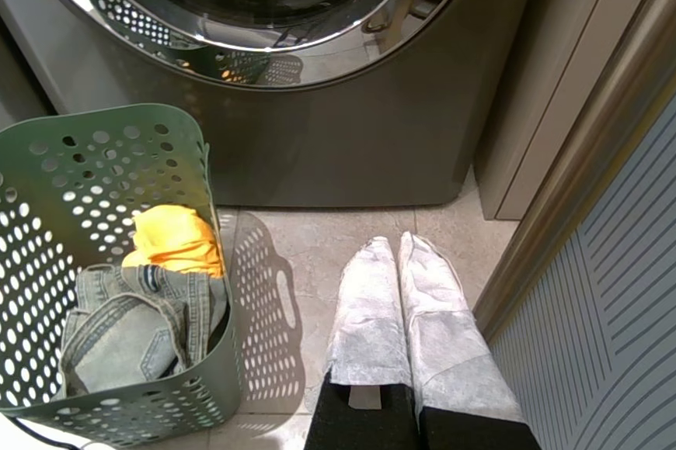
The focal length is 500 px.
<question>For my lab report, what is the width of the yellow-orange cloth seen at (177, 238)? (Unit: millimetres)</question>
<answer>about 129 millimetres</answer>
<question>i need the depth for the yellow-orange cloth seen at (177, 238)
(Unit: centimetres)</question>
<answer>about 75.2 centimetres</answer>
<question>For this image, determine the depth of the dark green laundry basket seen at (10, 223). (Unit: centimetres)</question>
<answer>about 63.1 centimetres</answer>
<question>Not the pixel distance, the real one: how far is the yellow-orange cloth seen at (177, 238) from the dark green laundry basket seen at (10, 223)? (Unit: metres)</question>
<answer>about 0.211 metres</answer>
